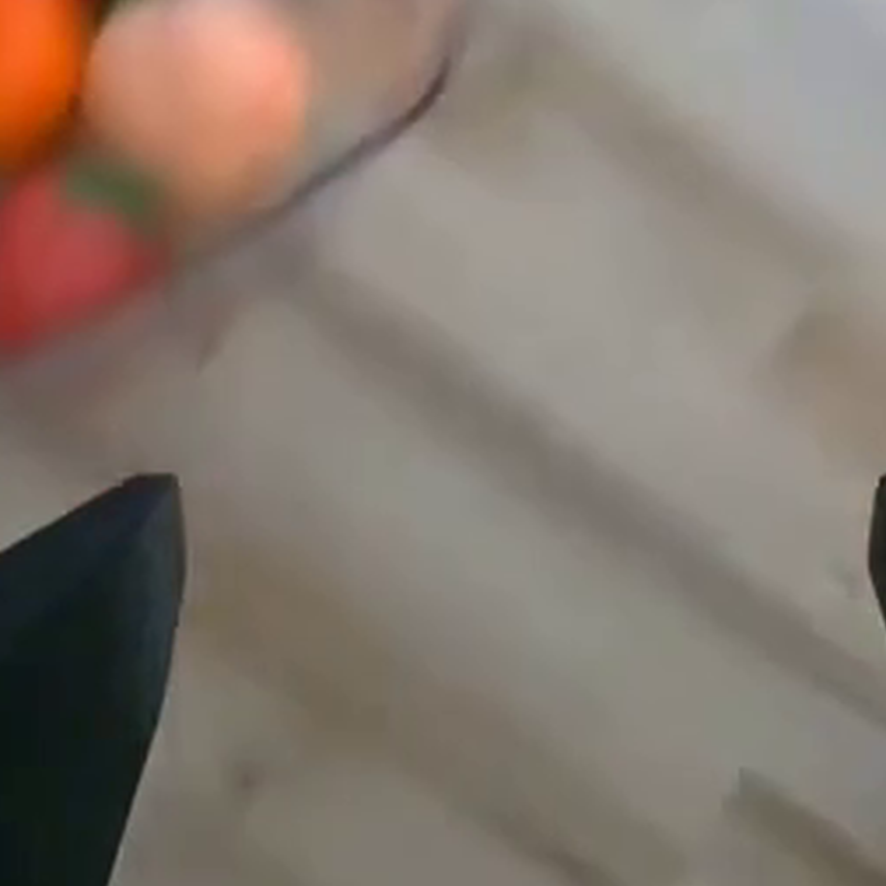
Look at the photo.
Grasp planning: width of the peach-coloured ball? Reply in plain English. Answer: Close to 55 millimeters.
Need depth of the peach-coloured ball from the camera. Reply in plain English. Answer: Roughly 270 millimeters from the viewpoint.
